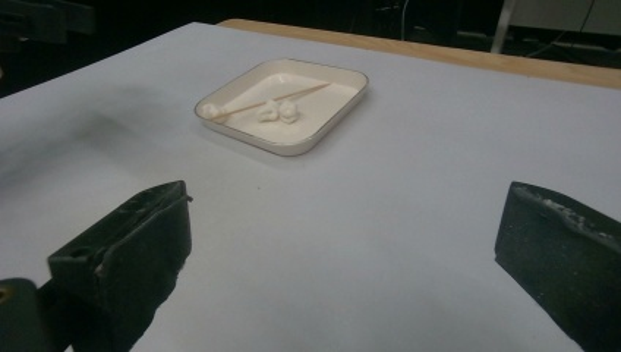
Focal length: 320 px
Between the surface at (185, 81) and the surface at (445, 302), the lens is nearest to the surface at (445, 302).
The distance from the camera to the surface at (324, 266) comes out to 8 in.
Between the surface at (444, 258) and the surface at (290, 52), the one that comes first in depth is the surface at (444, 258).
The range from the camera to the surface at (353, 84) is 14 in.
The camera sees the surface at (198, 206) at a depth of 10 in.
